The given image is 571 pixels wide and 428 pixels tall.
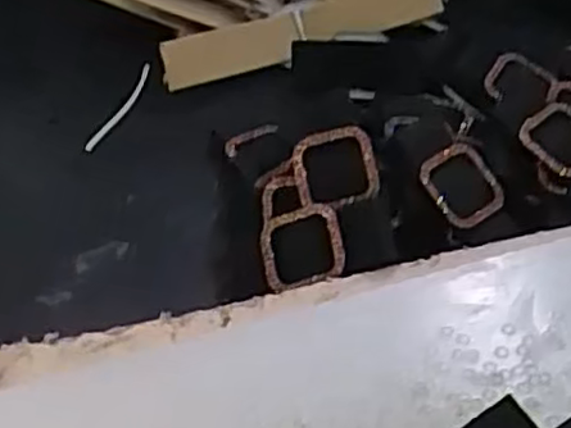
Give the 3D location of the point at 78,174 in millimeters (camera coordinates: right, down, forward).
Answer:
(-85, -16, 357)

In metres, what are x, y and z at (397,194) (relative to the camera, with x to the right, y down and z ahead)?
(0.040, -0.007, 0.313)

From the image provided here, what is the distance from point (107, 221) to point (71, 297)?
38 millimetres

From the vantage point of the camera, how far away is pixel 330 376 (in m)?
0.225

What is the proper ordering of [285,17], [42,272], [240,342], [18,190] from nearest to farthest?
[240,342]
[42,272]
[18,190]
[285,17]

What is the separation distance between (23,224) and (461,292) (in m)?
0.176

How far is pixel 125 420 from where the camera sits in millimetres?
219

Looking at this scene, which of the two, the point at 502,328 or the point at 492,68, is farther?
the point at 492,68

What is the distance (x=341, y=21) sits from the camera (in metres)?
0.403

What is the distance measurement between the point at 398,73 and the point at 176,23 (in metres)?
0.108

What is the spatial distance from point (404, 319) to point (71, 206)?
15.6cm

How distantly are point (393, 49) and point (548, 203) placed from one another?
10.0cm

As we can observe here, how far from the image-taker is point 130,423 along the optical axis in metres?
0.218

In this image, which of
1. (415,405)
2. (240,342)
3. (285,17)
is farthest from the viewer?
(285,17)

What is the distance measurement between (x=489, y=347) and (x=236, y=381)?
0.068 meters

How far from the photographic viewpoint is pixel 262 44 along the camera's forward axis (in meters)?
0.388

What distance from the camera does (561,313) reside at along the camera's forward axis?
0.778 feet

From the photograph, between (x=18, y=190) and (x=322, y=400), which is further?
(x=18, y=190)

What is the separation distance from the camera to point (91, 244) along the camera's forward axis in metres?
0.323

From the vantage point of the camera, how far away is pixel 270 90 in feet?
1.250

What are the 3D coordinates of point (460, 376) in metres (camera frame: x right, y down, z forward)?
(0.046, 0.043, 0.224)

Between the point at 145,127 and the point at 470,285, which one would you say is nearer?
the point at 470,285

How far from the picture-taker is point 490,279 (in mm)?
249
